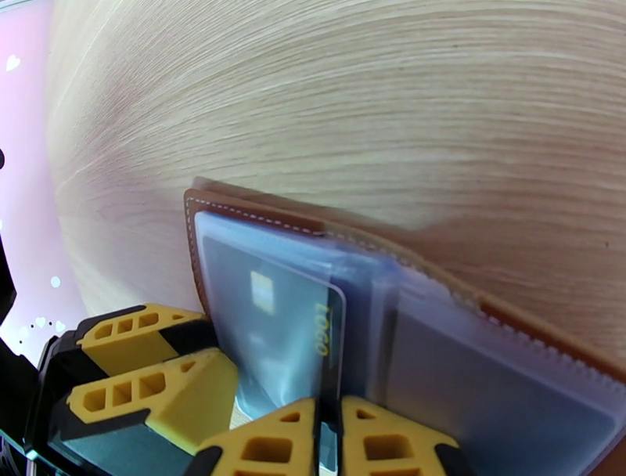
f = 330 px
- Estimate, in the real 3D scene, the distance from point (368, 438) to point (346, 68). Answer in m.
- 0.083 m
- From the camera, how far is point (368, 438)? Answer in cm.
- 6.7 cm
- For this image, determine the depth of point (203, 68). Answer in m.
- 0.089 m
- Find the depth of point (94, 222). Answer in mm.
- 225 mm
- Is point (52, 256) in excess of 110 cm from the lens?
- no
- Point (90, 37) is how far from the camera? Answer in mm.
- 149 mm
